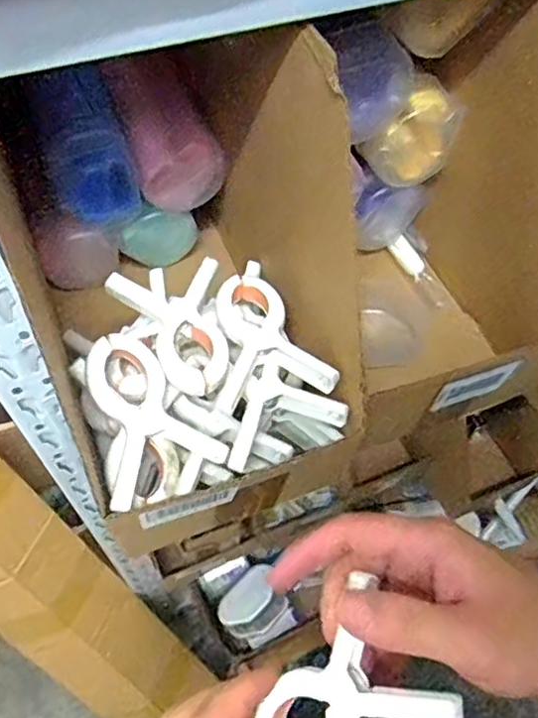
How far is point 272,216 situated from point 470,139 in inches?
5.90

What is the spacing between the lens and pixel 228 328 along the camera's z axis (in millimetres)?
374

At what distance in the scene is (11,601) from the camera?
2.871 feet

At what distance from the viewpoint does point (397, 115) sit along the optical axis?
41.8 centimetres

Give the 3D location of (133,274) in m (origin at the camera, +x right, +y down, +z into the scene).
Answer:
(-0.111, -0.070, 0.512)

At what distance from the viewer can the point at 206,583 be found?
4.036 ft

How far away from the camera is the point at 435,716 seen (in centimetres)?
25.3

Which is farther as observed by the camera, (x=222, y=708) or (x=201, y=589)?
(x=201, y=589)

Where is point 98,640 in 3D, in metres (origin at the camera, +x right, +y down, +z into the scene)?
(-0.260, 0.428, 0.965)

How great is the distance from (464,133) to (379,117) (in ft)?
0.210

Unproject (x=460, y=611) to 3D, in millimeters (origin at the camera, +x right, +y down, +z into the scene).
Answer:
(78, 103, 260)

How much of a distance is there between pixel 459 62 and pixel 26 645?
95.0cm

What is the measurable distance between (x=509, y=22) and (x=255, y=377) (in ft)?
0.829

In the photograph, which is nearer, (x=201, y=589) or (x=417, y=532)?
(x=417, y=532)

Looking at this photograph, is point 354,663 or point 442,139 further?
point 442,139

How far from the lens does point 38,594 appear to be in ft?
2.906

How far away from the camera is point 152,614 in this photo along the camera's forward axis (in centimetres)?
106.8

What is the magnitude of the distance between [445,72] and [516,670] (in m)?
0.359

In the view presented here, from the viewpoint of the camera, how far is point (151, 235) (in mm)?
490

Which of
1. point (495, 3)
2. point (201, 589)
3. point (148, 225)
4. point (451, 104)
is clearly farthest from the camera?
point (201, 589)

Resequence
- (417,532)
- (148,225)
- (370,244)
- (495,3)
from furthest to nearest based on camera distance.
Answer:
1. (370,244)
2. (148,225)
3. (495,3)
4. (417,532)

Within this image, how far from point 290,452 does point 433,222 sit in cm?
24.1

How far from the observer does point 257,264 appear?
44.3 centimetres
